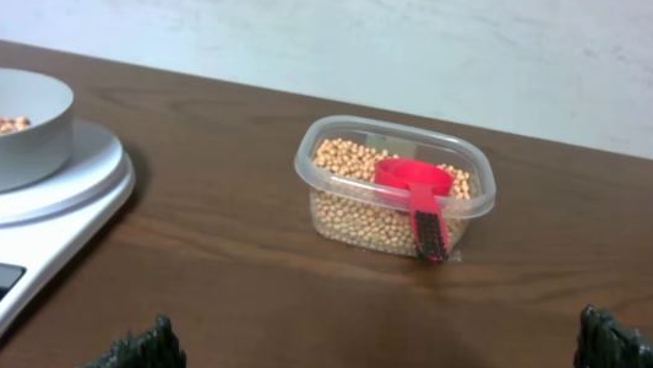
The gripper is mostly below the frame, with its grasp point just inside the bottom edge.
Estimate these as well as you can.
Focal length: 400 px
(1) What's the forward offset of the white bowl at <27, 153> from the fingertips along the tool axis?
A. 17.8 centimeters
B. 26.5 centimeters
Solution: A. 17.8 centimeters
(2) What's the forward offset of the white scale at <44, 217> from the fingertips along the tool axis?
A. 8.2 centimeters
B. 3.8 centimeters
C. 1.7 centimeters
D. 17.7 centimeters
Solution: D. 17.7 centimeters
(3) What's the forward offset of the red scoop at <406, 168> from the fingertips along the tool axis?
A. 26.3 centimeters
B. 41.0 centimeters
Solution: A. 26.3 centimeters
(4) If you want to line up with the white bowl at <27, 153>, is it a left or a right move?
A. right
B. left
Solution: B. left
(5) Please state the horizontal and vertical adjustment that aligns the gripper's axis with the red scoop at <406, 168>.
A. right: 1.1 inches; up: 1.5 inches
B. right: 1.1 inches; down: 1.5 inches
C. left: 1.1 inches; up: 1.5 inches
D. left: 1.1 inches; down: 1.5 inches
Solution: B. right: 1.1 inches; down: 1.5 inches
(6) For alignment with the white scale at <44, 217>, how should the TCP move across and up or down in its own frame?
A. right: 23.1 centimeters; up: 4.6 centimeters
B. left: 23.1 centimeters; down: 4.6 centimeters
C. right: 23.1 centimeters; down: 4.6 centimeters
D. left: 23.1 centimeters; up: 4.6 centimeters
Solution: B. left: 23.1 centimeters; down: 4.6 centimeters
